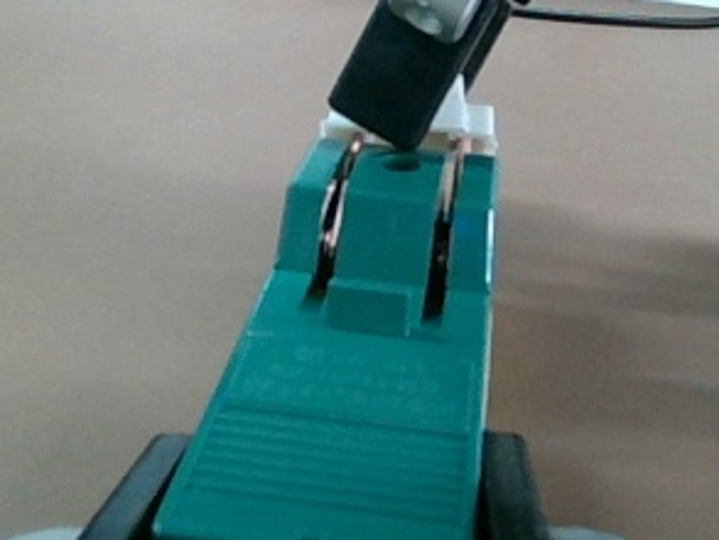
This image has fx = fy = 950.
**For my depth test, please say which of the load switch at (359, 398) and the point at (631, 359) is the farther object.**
the point at (631, 359)

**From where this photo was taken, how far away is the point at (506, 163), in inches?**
approximately 13.1 in

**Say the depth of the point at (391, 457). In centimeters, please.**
approximately 14.5 cm

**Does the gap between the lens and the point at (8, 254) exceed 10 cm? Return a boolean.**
true

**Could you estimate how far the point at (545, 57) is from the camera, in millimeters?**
approximately 452 mm

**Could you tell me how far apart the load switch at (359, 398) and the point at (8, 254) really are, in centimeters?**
approximately 13.7 cm

